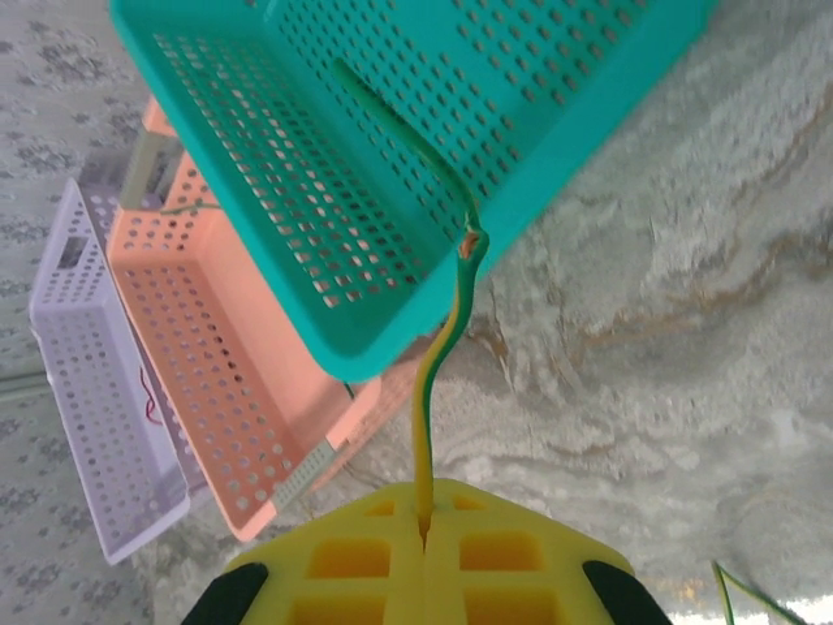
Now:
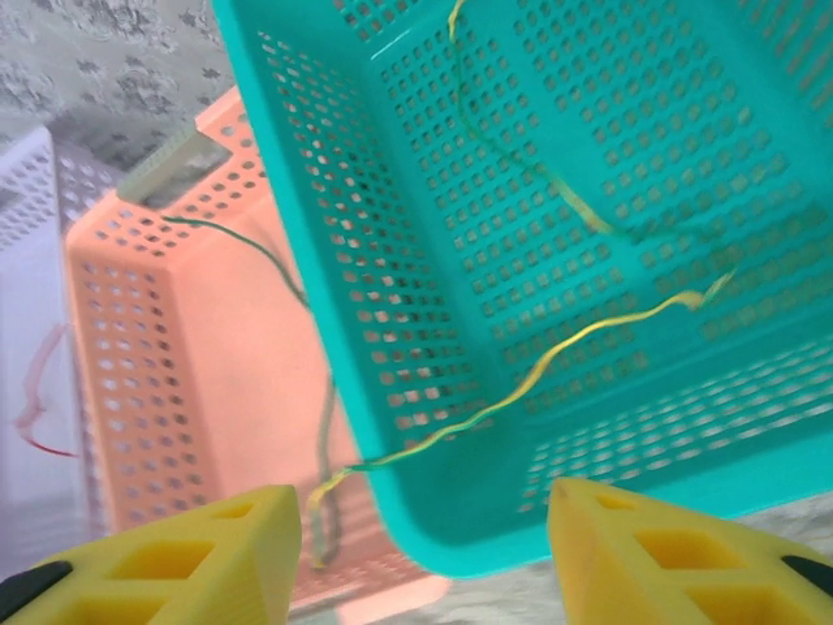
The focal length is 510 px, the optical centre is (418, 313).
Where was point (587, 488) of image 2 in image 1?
on the gripper
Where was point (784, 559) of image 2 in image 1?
on the gripper
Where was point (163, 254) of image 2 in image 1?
[184, 246]
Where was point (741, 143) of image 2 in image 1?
out of view
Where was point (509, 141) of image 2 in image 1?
[383, 33]
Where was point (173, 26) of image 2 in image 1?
[122, 59]
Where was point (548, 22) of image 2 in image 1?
out of view
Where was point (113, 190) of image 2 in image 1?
[121, 204]
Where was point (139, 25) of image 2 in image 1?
[98, 69]
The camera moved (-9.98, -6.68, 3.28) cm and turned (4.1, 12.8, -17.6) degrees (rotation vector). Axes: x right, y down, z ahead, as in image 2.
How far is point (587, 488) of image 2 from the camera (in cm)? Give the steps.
Same point in image 1: it moves with the camera, so can't triangulate
Estimated depth: about 8.4 cm
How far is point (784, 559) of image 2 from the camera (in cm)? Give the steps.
Same point in image 1: it moves with the camera, so can't triangulate
Estimated depth: about 6.2 cm
